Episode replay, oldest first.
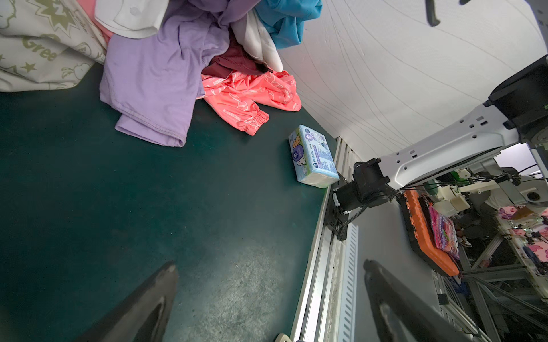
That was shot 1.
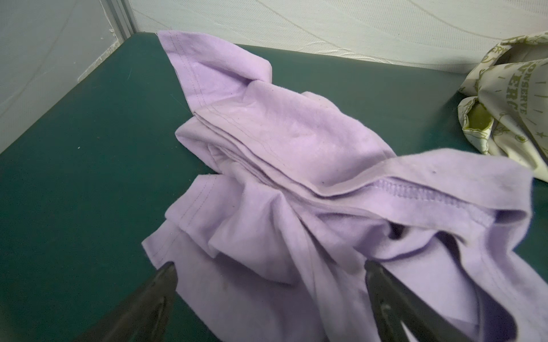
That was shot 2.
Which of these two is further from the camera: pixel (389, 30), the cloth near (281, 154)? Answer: pixel (389, 30)
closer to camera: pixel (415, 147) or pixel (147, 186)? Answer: pixel (147, 186)
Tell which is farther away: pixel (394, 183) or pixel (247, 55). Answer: pixel (247, 55)
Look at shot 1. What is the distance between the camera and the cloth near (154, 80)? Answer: 30.1 cm
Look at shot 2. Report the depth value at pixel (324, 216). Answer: 12.7 cm
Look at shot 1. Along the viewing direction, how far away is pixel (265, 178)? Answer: 41.3 cm
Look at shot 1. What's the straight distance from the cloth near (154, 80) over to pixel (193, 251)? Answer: 25.2 cm
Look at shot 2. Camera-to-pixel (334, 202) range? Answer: 11.9 cm
